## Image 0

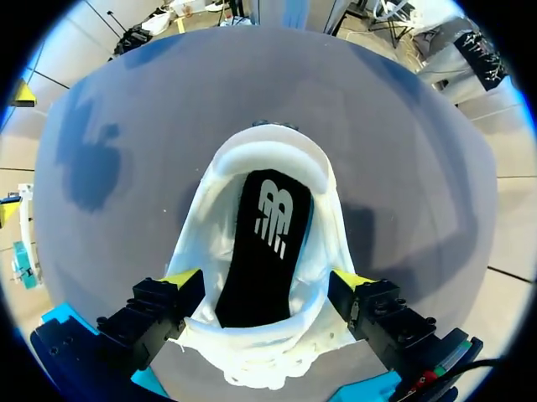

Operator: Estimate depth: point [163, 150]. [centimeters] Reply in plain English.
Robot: Measured from the camera, point [163, 150] is 17.7 cm away.
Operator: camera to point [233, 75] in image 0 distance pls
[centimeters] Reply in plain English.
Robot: The depth of point [233, 75] in image 0 is 17.5 cm.
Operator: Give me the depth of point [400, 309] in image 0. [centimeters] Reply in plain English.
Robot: From the lens, point [400, 309] in image 0 is about 4.8 cm away.
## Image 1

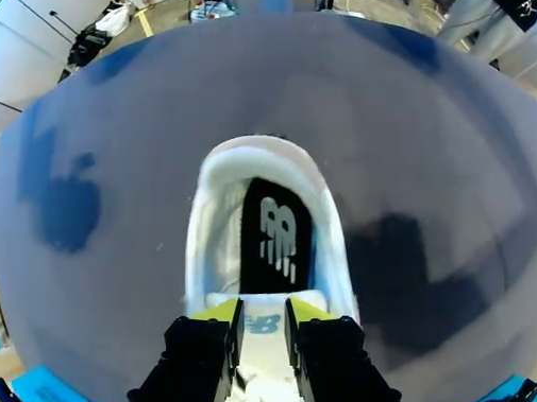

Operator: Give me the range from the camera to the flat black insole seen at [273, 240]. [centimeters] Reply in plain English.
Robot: Seen from the camera, the flat black insole seen at [273, 240] lies at a depth of 15.4 cm.
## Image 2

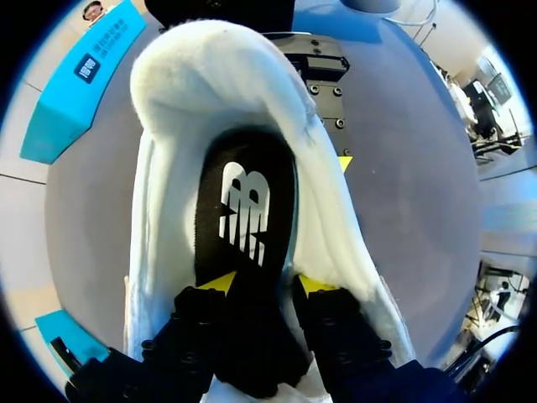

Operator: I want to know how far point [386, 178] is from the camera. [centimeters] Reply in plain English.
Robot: The camera is separated from point [386, 178] by 13.3 cm.
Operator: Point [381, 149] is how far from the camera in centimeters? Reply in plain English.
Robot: The distance between the camera and point [381, 149] comes out to 13.5 cm.
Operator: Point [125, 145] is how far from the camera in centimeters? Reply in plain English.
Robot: The camera sees point [125, 145] at a depth of 15.3 cm.
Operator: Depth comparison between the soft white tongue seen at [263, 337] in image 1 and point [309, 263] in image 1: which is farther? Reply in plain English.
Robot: Between the soft white tongue seen at [263, 337] in image 1 and point [309, 263] in image 1, the one lying at greater depth is point [309, 263] in image 1.
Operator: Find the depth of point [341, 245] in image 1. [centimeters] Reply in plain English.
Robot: The photo places point [341, 245] in image 1 at a depth of 11.2 cm.
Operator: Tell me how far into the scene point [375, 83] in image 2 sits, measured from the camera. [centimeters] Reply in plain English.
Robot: The estimated depth of point [375, 83] in image 2 from the camera is 14.0 cm.
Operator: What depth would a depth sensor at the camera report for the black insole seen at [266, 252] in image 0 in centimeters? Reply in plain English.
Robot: The black insole seen at [266, 252] in image 0 lies at roughly 14.1 cm from the camera.
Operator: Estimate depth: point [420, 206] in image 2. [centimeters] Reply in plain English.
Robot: The distance between the lens and point [420, 206] in image 2 is 12.8 cm.
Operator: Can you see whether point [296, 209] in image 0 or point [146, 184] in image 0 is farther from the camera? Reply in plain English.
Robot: In terms of distance to the camera, between point [296, 209] in image 0 and point [146, 184] in image 0 the larger belongs to point [146, 184] in image 0.
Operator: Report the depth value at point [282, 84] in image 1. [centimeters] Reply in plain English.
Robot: Point [282, 84] in image 1 lies at roughly 21.2 cm from the camera.
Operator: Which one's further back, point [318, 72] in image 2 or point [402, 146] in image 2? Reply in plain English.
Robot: Between point [402, 146] in image 2 and point [318, 72] in image 2, the one that lies farther from the camera is point [402, 146] in image 2.
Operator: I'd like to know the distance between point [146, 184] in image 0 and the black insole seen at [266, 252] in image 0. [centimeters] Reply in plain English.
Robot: Point [146, 184] in image 0 and the black insole seen at [266, 252] in image 0 sit about 16.3 cm from each other.
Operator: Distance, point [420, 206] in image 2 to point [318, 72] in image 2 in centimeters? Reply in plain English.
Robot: The straight-line distance between point [420, 206] in image 2 and point [318, 72] in image 2 is 15.5 cm.
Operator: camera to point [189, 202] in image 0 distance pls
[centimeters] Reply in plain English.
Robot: Measured from the camera, point [189, 202] in image 0 is 18.0 cm away.
